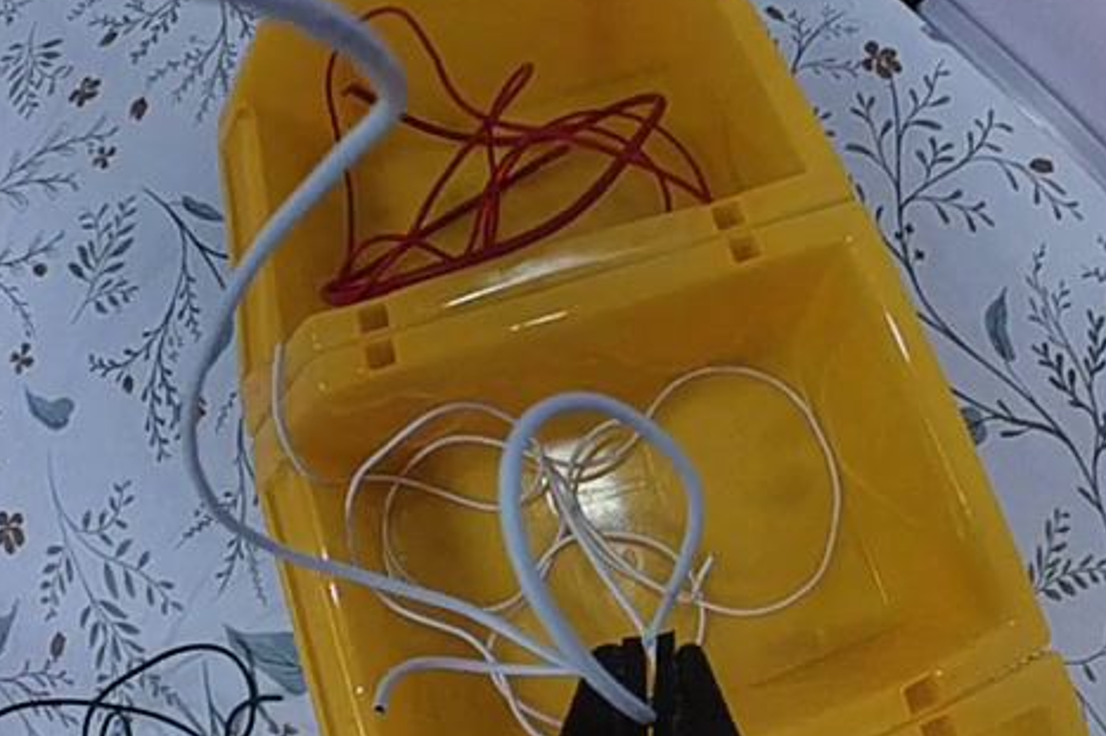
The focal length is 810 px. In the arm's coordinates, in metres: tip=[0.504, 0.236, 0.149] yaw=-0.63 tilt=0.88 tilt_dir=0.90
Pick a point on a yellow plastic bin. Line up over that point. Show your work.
Yellow plastic bin: pixel (922, 611)
Going straight down, the gripper lands at: (628, 644)
Offset right in the image ≈ 0.079 m
Offset up in the image ≈ 0.003 m
Image right, in the arm's axes = (cos(yaw), sin(yaw)) = (cos(-0.63), sin(-0.63)) = (0.808, -0.589)
Image up, in the arm's axes = (-sin(yaw), cos(yaw)) = (0.589, 0.808)
Move = offset right × image right + offset up × image up = 0.079 × (0.808, -0.589) + 0.003 × (0.589, 0.808) = (0.066, -0.044) m
Target = tip + move = (0.504, 0.236) + (0.066, -0.044) = (0.570, 0.192) m
Distance to move = √(0.066² + (-0.044)²) = 0.079 m
Lined up before the move (within 0.02 m)? 0.079 ≥ 0.02, so no
